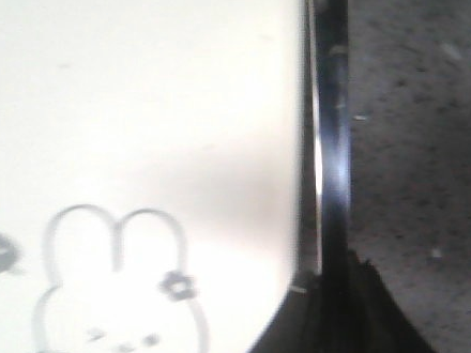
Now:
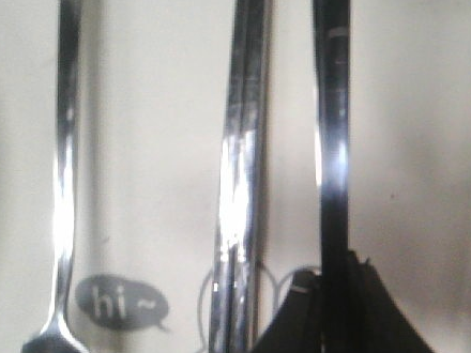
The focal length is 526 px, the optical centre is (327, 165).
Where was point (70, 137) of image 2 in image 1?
out of view
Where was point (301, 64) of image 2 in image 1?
[128, 32]
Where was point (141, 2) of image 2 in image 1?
out of view
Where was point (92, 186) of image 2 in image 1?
out of view
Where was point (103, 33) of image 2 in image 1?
out of view
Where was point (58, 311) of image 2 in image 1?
out of view
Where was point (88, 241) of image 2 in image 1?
out of view
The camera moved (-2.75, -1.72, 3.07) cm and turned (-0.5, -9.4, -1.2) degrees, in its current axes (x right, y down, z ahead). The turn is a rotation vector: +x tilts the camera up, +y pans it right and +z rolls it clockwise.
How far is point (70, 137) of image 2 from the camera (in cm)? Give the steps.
In image 1: out of view, so can't triangulate
Depth by eye ≈ 16.4 cm
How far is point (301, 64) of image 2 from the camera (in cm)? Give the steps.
In image 1: (128, 32)
Lens distortion: small
With the camera's turn undone = (128, 32) rotated by (0.5, 9.4, 1.2) degrees = (224, 30)
Shift in x = 224 - 301 = -77 px
Pixels from centre = 224 - 327 = -103 px
Depth = (focal length · move right - pixels from centre · move ahead) / shift = (526 · (-2.75) - (-103) · 3.07) / (-77) = (-1446.5 - (-316.21)) / (-77) = -1130.29 / (-77) = 14.7 cm
